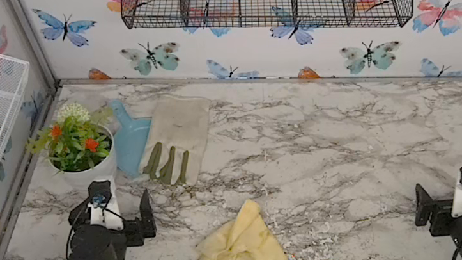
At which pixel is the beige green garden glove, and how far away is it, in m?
(179, 124), 1.119 m
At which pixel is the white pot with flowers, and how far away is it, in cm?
(79, 146), 89.5 cm
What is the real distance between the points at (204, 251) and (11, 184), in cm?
51.0
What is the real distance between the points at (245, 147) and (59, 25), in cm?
52.7
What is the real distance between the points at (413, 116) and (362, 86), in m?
0.15
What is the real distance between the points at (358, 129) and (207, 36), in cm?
42.4
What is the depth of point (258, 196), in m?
1.02
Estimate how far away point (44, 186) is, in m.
1.03
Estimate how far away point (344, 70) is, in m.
1.25
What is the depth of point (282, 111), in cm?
117.5
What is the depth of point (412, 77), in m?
1.28
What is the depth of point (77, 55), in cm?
120.5
